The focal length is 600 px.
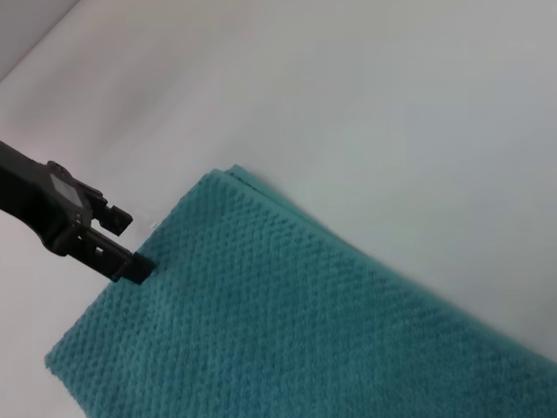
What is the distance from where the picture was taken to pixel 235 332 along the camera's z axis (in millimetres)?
342

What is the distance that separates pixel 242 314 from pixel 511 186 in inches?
6.44

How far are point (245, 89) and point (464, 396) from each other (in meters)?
0.23

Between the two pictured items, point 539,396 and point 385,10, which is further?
point 385,10

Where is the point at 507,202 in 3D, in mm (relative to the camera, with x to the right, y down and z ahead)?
(123, -4, 330)

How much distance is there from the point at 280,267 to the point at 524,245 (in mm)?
130

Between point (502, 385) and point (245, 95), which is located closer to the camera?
point (502, 385)

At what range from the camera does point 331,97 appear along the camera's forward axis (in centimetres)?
38.4

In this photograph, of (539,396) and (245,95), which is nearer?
(539,396)

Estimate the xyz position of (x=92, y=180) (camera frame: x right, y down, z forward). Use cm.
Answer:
(-12.9, -2.0, 41.8)

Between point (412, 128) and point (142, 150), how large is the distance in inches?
7.11

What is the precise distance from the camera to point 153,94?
0.43 metres

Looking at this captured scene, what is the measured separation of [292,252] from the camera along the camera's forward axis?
349mm

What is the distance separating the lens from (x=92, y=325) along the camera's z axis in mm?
373

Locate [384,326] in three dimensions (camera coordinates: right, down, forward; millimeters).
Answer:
(55, 62, 319)

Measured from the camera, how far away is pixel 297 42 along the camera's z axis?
406mm

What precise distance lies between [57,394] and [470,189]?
273 millimetres

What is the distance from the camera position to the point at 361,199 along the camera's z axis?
35.5 centimetres

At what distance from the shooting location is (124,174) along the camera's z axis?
0.41 meters

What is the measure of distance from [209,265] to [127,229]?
70mm

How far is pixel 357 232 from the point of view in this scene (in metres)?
0.35
